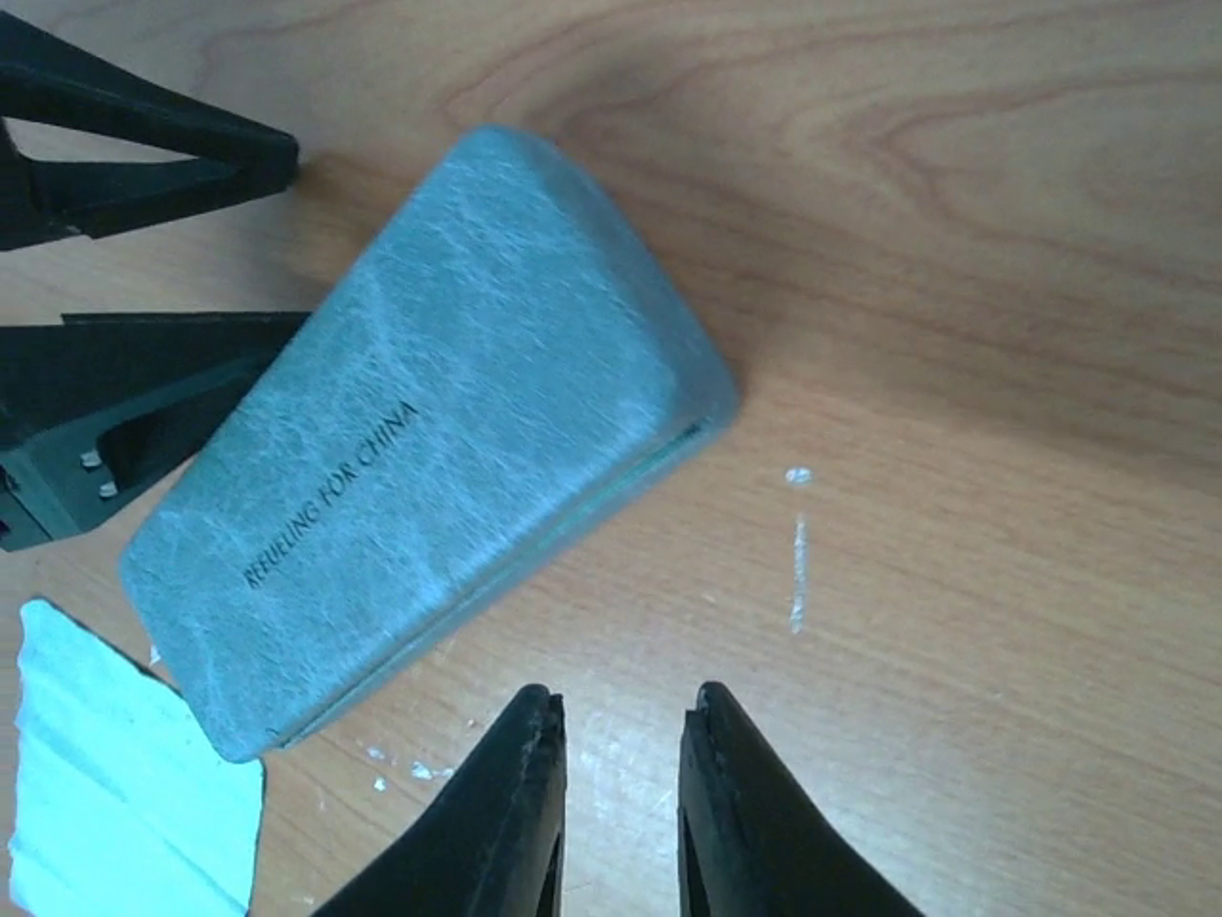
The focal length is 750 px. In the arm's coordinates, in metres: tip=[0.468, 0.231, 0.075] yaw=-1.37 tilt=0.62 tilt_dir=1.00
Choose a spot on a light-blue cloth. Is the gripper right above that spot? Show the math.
Light-blue cloth: pixel (115, 805)
Spot straight below the gripper: (765, 597)
Offset right in the image ≈ -0.240 m
Offset up in the image ≈ -0.102 m
Image right, in the arm's axes = (cos(yaw), sin(yaw)) = (cos(-1.37), sin(-1.37)) = (0.199, -0.980)
Image up, in the arm's axes = (-sin(yaw), cos(yaw)) = (0.980, 0.199)
Move = offset right · image right + offset up · image up = -0.240 · (0.199, -0.980) + (-0.102) · (0.980, 0.199) = (-0.148, 0.215) m
Target = tip + move = (0.468, 0.231) + (-0.148, 0.215) = (0.320, 0.446) m
Distance to move = √((-0.148)² + 0.215²) = 0.261 m
Lined up (within 0.02 m)? 0.261 ≥ 0.02, so no
